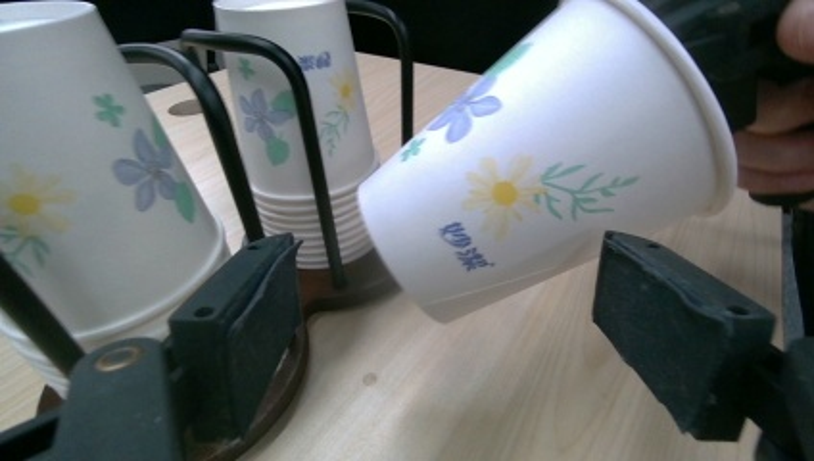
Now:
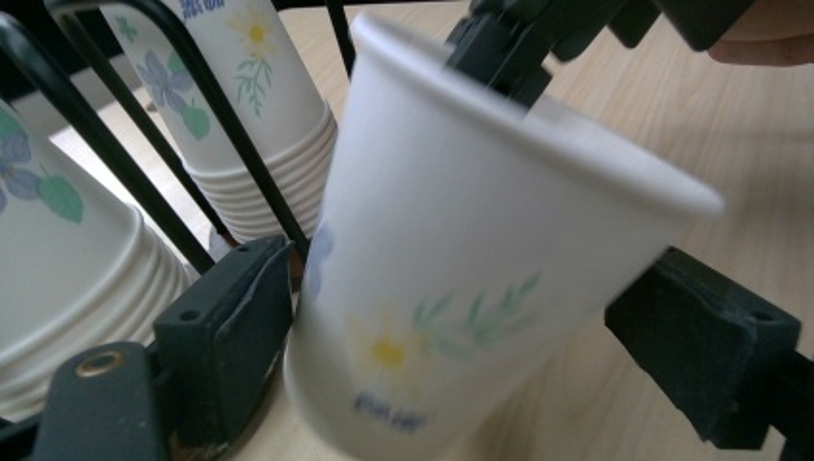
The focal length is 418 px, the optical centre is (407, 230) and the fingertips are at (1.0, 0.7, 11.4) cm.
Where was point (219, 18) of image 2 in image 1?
[324, 75]
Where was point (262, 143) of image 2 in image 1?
[326, 178]
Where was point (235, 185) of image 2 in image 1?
[292, 209]
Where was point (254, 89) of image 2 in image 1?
[333, 134]
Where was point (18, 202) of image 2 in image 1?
[161, 200]
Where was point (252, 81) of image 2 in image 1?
[333, 127]
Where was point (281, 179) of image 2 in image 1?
[332, 211]
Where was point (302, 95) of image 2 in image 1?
[363, 146]
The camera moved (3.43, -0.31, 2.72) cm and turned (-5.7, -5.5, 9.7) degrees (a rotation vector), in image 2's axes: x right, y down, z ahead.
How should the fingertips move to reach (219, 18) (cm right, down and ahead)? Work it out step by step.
Same point in image 1: (324, 75)
Lens distortion: small
Corrected for the turn = (324, 75) rotated by (5.7, 5.5, -9.7) degrees = (333, 43)
Shift in x = 333 - 219 = 114 px
Pixels from centre = 333 - 407 = -74 px
Depth = (focal length * move right - pixels from centre * move ahead) / shift = (418 * 3.43 - (-74) * 2.72) / 114 = (1433.74 - (-201.28)) / 114 = 1635.02 / 114 = 14.3 cm
Right of the camera = (x - centre x) * depth / focal length = (219 - 407) * 14.3 / 418 = -6.4 cm
Down from the camera = (y - centre y) * depth / focal length = (18 - 230) * 14.3 / 418 = -7.3 cm
From the fingertips = (right, down, depth) - fingertips = (-6.4, -7.3, 14.3) - (1.0, 0.7, 11.4) = (-7.4, -8.0, 2.9) cm
Between the fingers? no
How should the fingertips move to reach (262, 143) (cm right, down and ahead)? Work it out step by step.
Same point in image 1: (326, 178)
Lens distortion: small
Corrected for the turn = (326, 178) rotated by (5.7, 5.5, -9.7) degrees = (355, 148)
Shift in x = 355 - 262 = 93 px
Pixels from centre = 355 - 407 = -52 px
Depth = (focal length * move right - pixels from centre * move ahead) / shift = (418 * 3.43 - (-52) * 2.72) / 93 = (1433.74 - (-141.44)) / 93 = 1575.18 / 93 = 16.9 cm
Right of the camera = (x - centre x) * depth / focal length = (262 - 407) * 16.9 / 418 = -5.9 cm
Down from the camera = (y - centre y) * depth / focal length = (143 - 230) * 16.9 / 418 = -3.5 cm
From the fingertips = (right, down, depth) - fingertips = (-5.9, -3.5, 16.9) - (1.0, 0.7, 11.4) = (-6.9, -4.2, 5.5) cm
Between the fingers? no
